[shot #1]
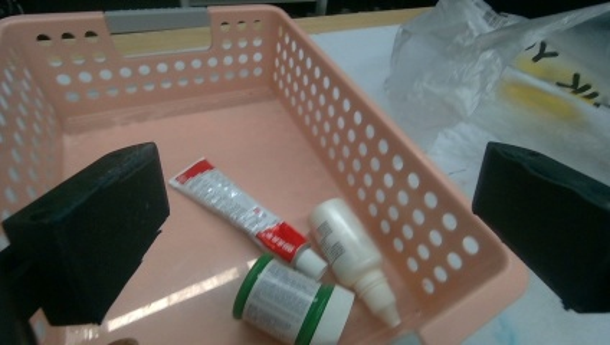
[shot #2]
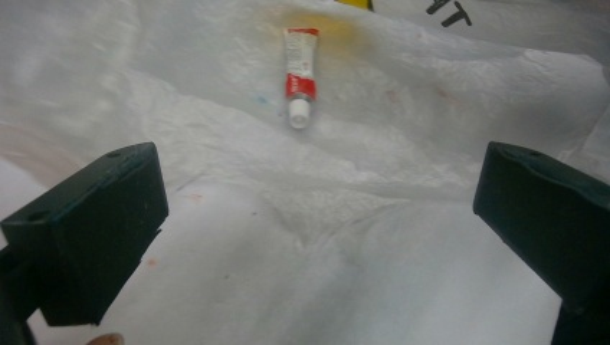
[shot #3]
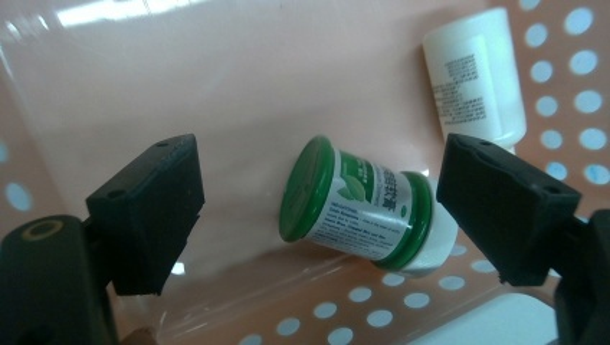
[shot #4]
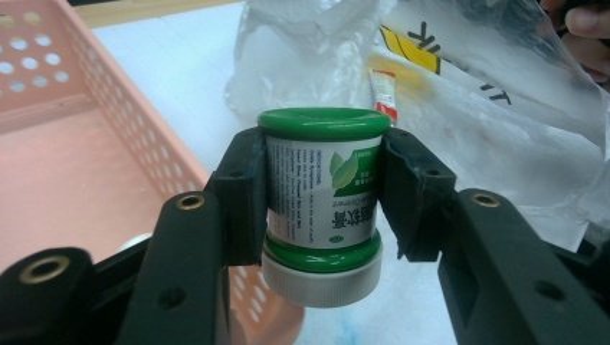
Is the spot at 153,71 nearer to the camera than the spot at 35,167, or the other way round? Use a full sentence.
Depth-wise, of the spot at 35,167 and the spot at 153,71, the nearer is the spot at 35,167.

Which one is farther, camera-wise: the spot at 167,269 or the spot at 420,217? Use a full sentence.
As for the spot at 167,269 and the spot at 420,217, the farther away is the spot at 420,217.

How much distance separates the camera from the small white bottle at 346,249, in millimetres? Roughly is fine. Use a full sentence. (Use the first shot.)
Along the camera's viewing axis, the small white bottle at 346,249 is 187 millimeters out.

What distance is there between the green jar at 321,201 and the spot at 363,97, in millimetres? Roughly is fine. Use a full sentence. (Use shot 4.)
The distance of the green jar at 321,201 from the spot at 363,97 is about 282 millimeters.

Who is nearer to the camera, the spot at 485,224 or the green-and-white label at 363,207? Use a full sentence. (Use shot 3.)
In the comparison between the spot at 485,224 and the green-and-white label at 363,207, the closer to the camera is the spot at 485,224.

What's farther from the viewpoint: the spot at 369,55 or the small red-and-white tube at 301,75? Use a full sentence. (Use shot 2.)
Seen from the camera, of the spot at 369,55 and the small red-and-white tube at 301,75 the further one is the spot at 369,55.

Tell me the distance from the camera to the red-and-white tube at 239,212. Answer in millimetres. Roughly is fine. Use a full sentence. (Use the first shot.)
The estimated depth of the red-and-white tube at 239,212 from the camera is 213 millimeters.

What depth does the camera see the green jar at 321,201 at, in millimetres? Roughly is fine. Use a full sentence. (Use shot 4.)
The depth of the green jar at 321,201 is 91 millimeters.

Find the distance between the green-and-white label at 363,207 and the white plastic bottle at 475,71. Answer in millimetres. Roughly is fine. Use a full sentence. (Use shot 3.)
From the green-and-white label at 363,207 to the white plastic bottle at 475,71 it is 68 millimeters.

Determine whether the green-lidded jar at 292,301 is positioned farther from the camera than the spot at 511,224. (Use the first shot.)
yes

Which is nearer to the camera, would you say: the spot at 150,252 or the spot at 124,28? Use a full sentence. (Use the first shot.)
Of the spot at 150,252 and the spot at 124,28, the shallower in depth is the spot at 150,252.

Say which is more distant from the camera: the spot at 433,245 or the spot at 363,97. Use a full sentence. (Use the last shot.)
Of the spot at 433,245 and the spot at 363,97, the one with the larger depth is the spot at 363,97.

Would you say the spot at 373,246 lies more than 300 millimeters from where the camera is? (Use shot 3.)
no

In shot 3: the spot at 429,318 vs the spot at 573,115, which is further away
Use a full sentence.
From the camera's viewpoint, the farther of the spot at 429,318 and the spot at 573,115 is the spot at 573,115.

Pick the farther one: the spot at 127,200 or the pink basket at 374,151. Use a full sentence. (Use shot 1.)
When the spot at 127,200 and the pink basket at 374,151 are compared by camera distance, the farther is the pink basket at 374,151.

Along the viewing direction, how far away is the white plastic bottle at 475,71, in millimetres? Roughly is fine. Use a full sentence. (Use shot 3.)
In camera coordinates, the white plastic bottle at 475,71 has a depth of 115 millimeters.

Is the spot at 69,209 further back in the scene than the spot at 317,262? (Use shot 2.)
no

